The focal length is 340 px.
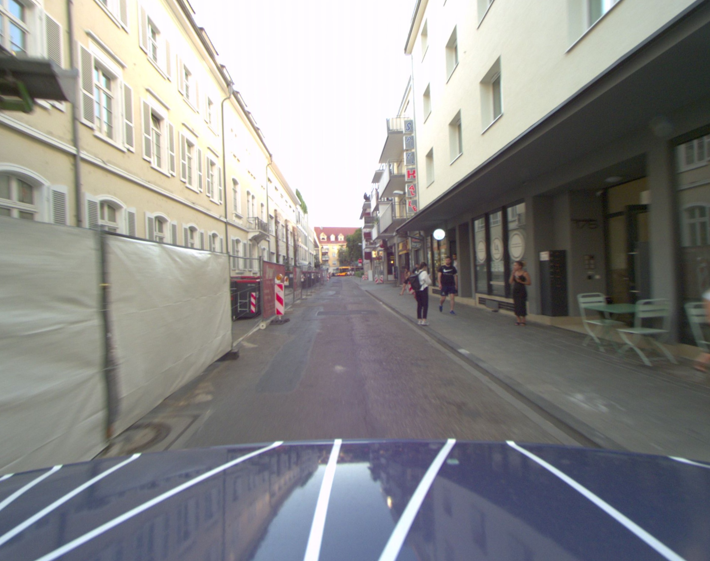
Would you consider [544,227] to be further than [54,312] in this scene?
Yes

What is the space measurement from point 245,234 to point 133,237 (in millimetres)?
13243

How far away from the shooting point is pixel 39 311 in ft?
6.91

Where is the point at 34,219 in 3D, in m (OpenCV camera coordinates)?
(-7.45, -1.41, 7.34)

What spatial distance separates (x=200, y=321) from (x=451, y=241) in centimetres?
1222

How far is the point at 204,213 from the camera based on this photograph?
16.4 m

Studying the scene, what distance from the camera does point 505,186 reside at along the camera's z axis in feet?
27.3

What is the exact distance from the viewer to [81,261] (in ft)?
8.19

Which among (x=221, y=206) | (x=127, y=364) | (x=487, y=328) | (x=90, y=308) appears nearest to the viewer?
(x=90, y=308)

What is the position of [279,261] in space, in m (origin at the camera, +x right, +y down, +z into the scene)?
(-8.64, -2.13, 36.96)

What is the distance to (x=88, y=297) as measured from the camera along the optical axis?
2571mm

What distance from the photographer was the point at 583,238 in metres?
7.83

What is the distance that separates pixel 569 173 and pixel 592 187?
506 mm

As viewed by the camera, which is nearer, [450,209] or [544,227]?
[544,227]

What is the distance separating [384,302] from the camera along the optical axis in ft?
57.2

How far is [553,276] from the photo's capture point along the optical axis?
8020 millimetres

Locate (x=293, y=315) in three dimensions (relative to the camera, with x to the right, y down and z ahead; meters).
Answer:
(-2.52, 1.39, 13.24)

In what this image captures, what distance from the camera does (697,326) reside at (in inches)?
165

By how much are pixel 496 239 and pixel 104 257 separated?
11.9 m

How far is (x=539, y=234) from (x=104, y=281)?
8.69 metres

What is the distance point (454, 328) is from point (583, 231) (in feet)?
12.1

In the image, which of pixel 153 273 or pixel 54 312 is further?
pixel 153 273

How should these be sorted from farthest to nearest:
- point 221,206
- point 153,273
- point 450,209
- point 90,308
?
point 221,206
point 450,209
point 153,273
point 90,308
